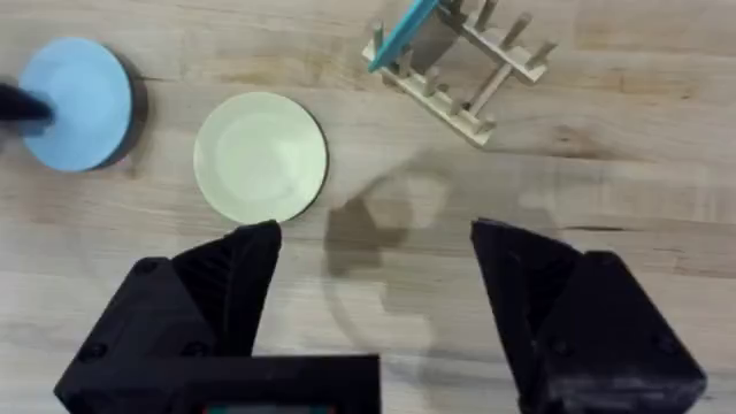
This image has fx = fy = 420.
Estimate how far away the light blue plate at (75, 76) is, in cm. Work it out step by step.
Physical span ≈ 11.6 cm
Edges: (75, 38), (75, 170)
Span in pixels = 170 - 38 = 132 px
Distance from the camera = focal length · physical span / span in pixels = 420 · 11.6 / 132 = 36.9 cm
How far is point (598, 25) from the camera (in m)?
0.350
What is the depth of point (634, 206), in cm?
35.1
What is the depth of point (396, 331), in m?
0.364
